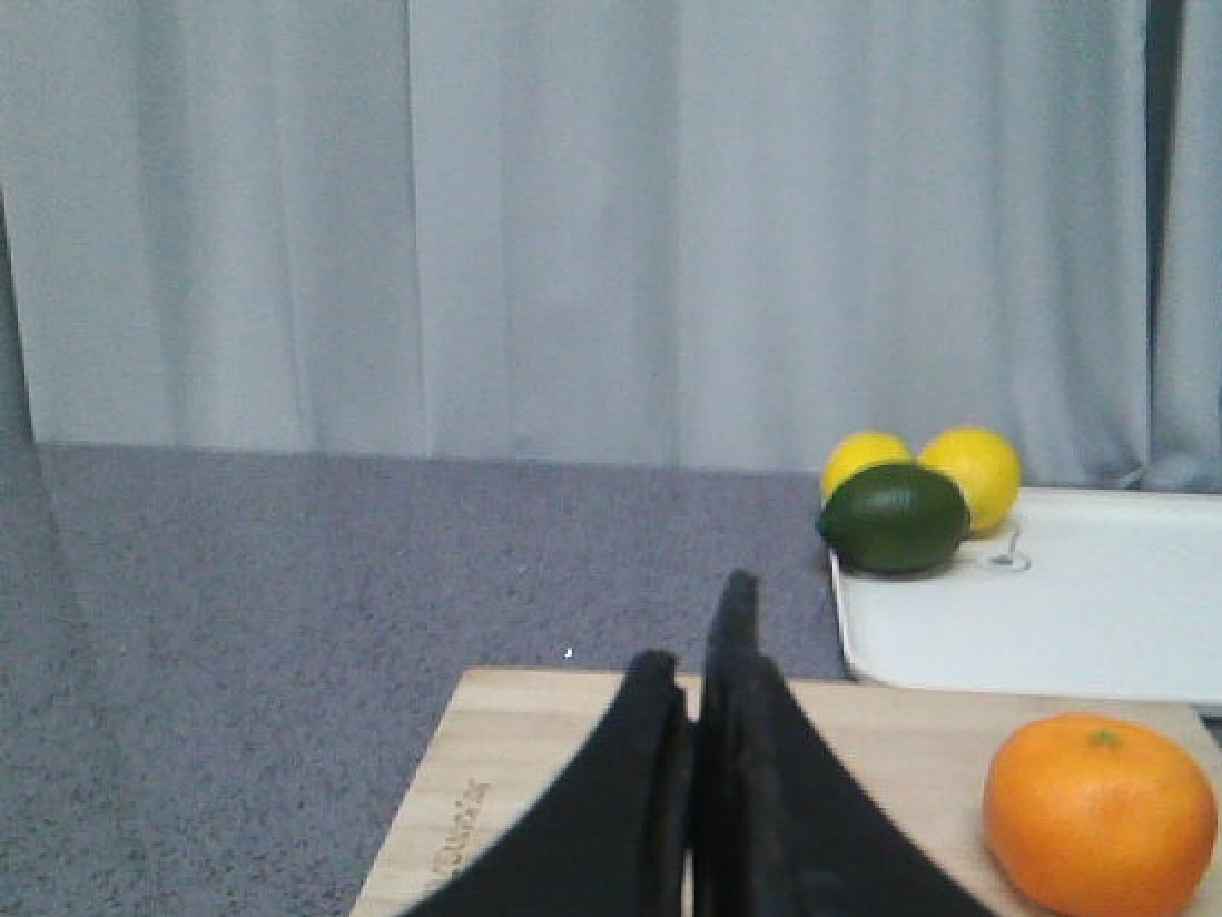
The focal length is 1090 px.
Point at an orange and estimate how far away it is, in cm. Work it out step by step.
Pixel: (1100, 811)
Opposite edges: (1074, 916), (1123, 719)
Apparent span = sqrt((1123 - 1074)^2 + (916 - 719)^2) = 203 px
Physical span ≈ 6.8 cm
Depth = focal length * physical span / apparent span = 1090 * 6.8 / 203 = 36.5 cm
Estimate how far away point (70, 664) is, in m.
0.540
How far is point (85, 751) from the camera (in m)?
0.474
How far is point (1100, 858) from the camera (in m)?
0.353
